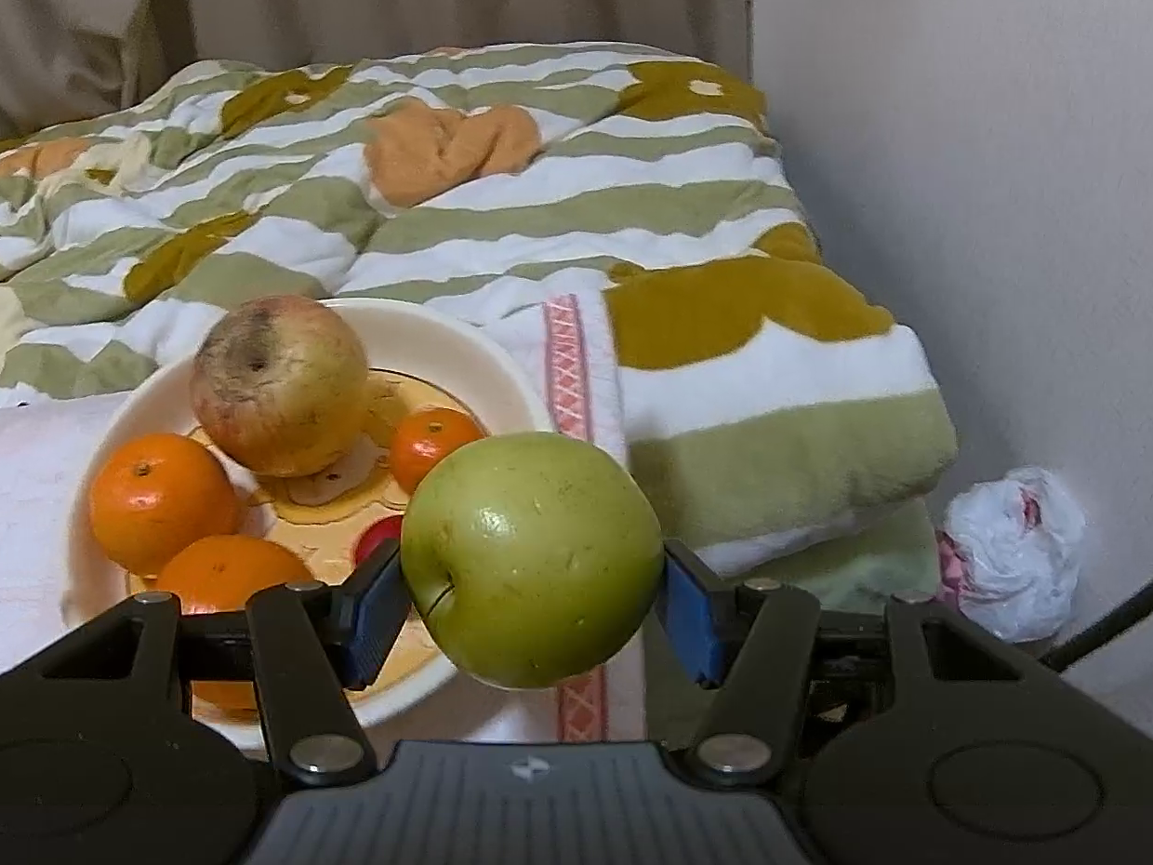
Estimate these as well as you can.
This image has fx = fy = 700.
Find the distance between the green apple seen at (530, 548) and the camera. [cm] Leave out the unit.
11.4

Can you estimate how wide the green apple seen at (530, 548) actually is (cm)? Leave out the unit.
4.7

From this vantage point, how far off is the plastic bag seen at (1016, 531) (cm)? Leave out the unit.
49.4

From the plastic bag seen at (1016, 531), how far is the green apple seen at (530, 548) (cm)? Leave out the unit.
58.4

